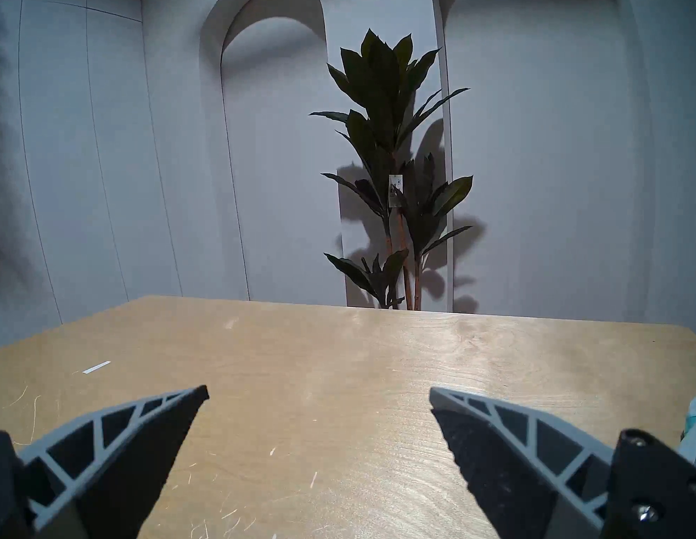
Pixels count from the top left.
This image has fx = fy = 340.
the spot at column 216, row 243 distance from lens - 205 cm
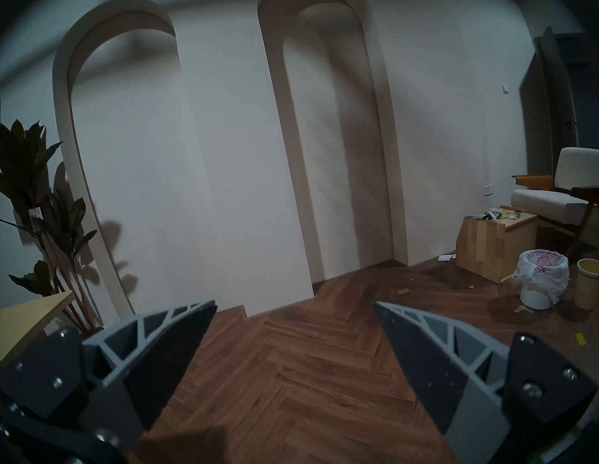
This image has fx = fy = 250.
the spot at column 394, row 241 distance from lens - 199 cm
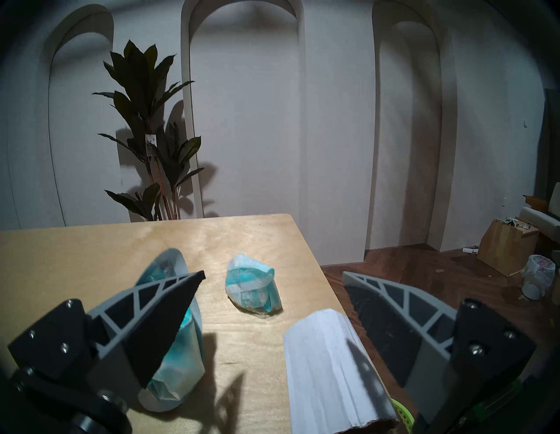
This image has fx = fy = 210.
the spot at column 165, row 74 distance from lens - 107 cm
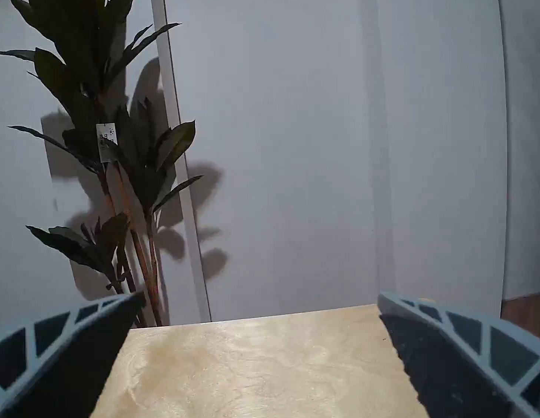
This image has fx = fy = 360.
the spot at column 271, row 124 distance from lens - 149 cm
